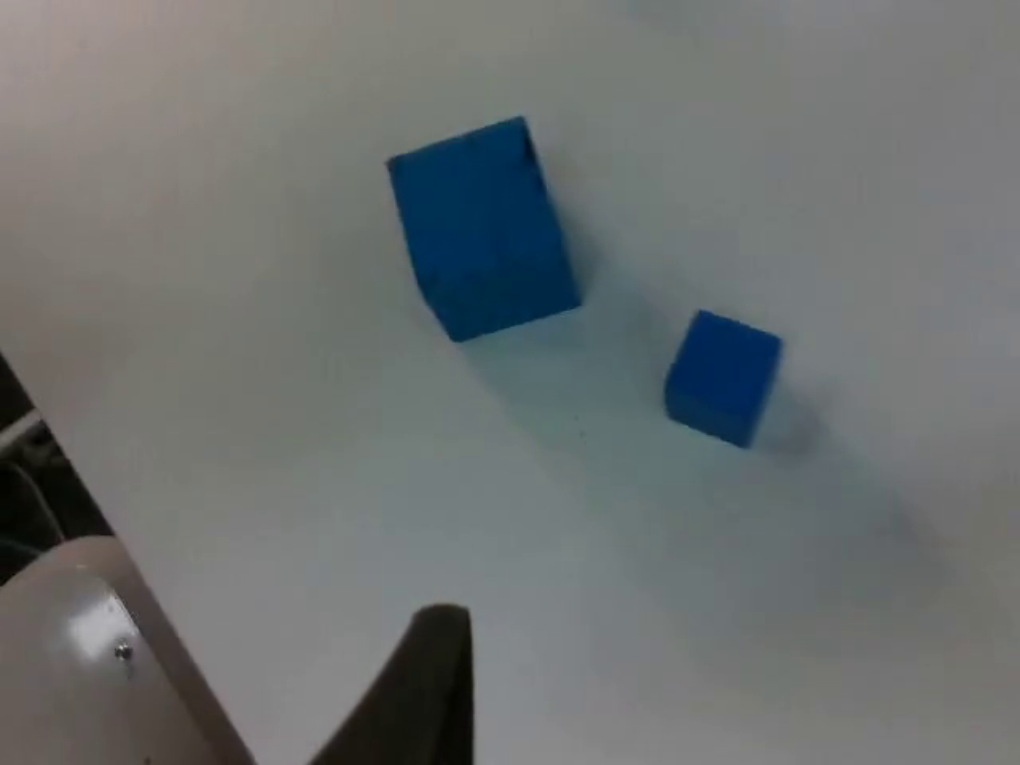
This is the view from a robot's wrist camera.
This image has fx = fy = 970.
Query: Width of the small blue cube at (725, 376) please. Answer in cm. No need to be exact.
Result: About 3 cm across.
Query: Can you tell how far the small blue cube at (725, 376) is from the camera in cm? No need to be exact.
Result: I'd estimate 31 cm.
